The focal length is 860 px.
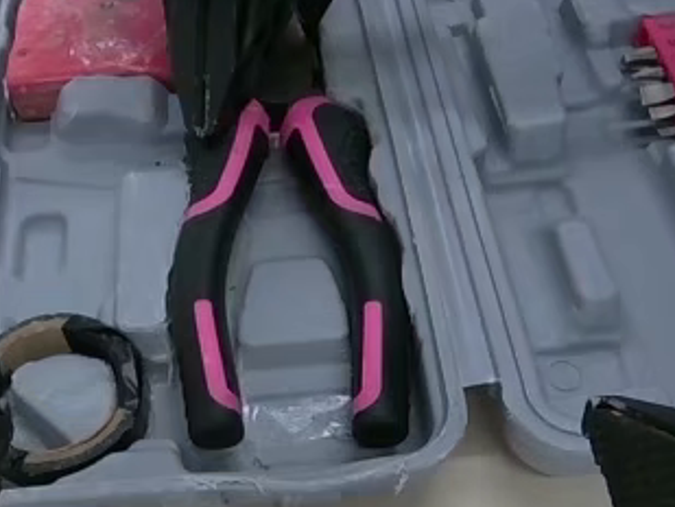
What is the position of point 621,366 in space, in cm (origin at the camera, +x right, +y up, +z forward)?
(6.4, -2.6, 20.3)

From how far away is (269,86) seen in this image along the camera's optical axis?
0.826 feet

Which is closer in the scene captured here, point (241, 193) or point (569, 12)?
point (241, 193)

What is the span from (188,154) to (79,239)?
0.039 metres

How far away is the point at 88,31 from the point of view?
264 millimetres

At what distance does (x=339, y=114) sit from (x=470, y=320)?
0.074 metres

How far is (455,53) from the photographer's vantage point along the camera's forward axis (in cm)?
26.3

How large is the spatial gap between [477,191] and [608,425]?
128 millimetres

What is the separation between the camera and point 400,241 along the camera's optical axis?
21.8 cm

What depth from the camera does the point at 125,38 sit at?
0.262m

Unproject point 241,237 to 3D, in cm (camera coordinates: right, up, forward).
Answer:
(-2.6, 0.4, 22.7)

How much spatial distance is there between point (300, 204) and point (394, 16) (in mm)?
72

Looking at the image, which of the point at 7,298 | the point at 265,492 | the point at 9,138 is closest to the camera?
the point at 265,492

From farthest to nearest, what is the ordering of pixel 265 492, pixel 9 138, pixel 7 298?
pixel 9 138 → pixel 7 298 → pixel 265 492

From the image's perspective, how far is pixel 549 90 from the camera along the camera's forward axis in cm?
24.5

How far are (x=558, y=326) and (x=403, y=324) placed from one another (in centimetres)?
3.8

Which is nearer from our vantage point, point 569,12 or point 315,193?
point 315,193

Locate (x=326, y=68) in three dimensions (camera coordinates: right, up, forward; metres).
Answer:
(-0.004, 0.054, 0.263)

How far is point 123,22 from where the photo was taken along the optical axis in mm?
266

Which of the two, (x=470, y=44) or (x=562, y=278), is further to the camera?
(x=470, y=44)

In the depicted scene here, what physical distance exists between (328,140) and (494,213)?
1.87 inches

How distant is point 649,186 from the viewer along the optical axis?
0.238 m

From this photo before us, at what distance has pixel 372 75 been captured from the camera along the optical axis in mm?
260
